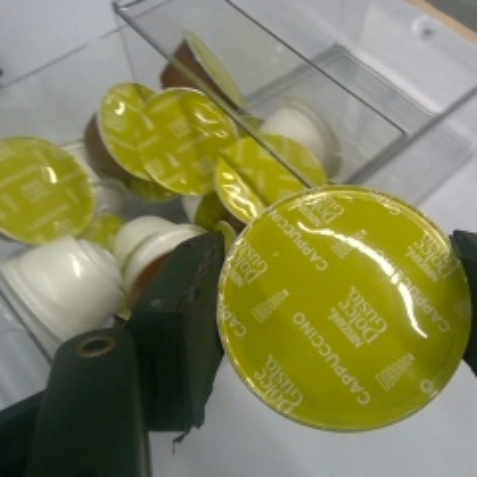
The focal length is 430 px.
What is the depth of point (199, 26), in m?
0.243
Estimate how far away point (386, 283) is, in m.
0.090
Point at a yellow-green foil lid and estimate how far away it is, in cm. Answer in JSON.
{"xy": [344, 293], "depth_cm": 8.9}
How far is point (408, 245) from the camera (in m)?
0.092
